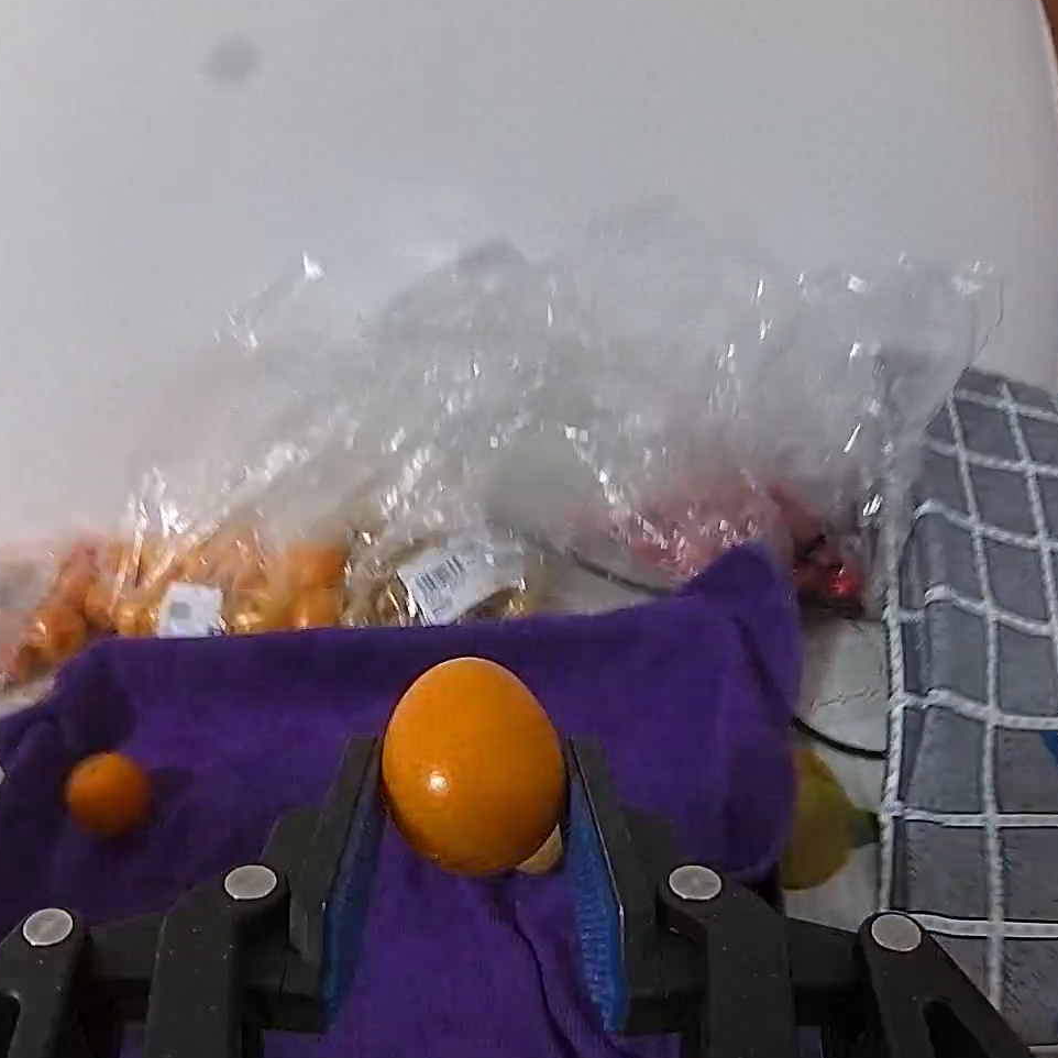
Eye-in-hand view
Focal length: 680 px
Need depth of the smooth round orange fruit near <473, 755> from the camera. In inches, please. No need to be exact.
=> 4 in
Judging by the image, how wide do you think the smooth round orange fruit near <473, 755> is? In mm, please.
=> 30 mm
